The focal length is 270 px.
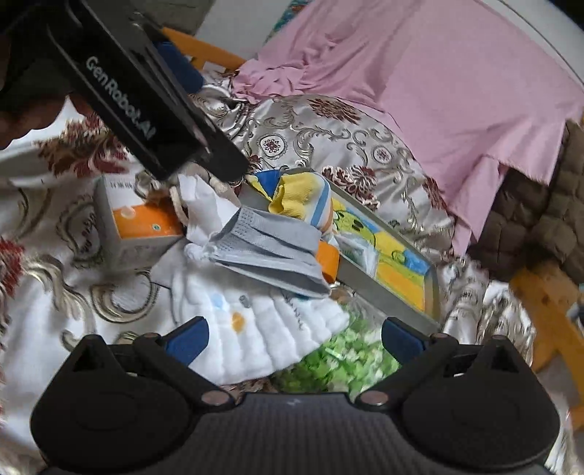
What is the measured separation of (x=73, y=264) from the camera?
14.9cm

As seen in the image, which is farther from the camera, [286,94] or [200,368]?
[286,94]

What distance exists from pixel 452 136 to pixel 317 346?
1.06 meters

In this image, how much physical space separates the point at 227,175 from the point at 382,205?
53.5 centimetres

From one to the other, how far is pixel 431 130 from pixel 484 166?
0.33m

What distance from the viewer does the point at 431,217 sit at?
24.39 inches

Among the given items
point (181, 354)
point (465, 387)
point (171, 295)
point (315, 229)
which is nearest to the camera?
point (465, 387)

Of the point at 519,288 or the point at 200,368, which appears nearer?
the point at 200,368

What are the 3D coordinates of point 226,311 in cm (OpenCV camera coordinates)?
(-4.9, 4.1, 18.5)

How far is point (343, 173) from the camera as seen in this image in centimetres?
60.3

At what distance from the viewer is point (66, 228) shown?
14.0 centimetres

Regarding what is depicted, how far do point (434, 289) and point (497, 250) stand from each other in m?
0.38

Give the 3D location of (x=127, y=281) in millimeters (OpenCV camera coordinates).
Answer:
(-132, 21, 183)

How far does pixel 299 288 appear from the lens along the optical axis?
18.3 centimetres

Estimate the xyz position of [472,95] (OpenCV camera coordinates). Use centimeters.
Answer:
(71.3, -64.1, 78.1)

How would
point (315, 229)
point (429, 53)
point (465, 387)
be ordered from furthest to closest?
point (429, 53) > point (315, 229) > point (465, 387)

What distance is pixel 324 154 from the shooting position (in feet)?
1.97

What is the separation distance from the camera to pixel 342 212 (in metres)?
0.56

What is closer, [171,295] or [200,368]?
[200,368]

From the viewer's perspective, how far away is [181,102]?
0.271 ft

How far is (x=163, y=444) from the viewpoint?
3.7 cm

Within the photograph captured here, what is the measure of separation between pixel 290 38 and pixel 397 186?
2.871ft

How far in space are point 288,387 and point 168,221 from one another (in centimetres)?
17.0
